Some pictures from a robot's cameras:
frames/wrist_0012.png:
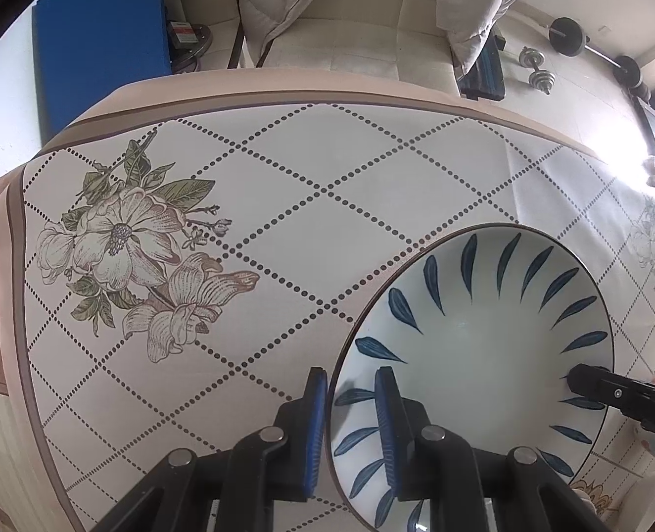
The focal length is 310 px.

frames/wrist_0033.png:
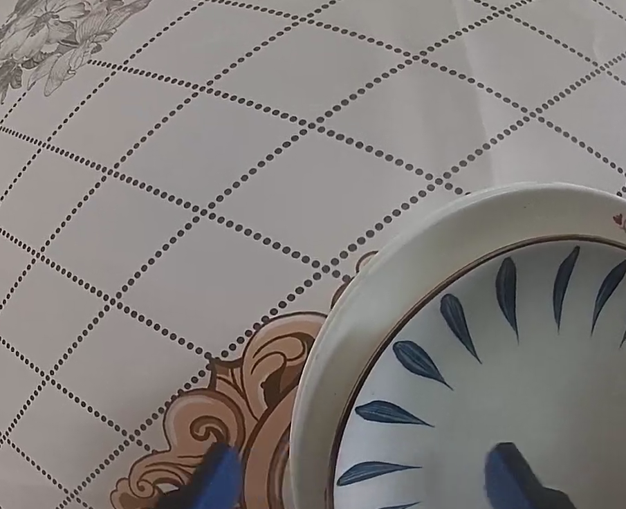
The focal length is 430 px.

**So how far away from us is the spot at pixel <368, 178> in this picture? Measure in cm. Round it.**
19

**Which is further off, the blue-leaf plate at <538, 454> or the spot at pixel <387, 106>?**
spot at pixel <387, 106>

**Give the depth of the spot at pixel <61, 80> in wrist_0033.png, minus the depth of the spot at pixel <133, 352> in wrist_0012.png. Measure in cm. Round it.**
6

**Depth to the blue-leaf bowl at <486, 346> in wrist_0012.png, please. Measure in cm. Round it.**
15

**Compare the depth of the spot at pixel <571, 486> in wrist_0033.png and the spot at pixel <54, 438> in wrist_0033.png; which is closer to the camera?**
spot at pixel <571, 486> in wrist_0033.png

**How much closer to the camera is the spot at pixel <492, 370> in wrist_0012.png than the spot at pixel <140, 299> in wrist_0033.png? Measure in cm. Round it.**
4

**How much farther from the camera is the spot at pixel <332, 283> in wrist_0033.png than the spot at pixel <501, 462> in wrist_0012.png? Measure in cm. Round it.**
12

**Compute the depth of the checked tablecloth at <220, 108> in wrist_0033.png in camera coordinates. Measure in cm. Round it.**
20

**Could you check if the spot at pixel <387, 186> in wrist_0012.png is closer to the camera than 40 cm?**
Yes

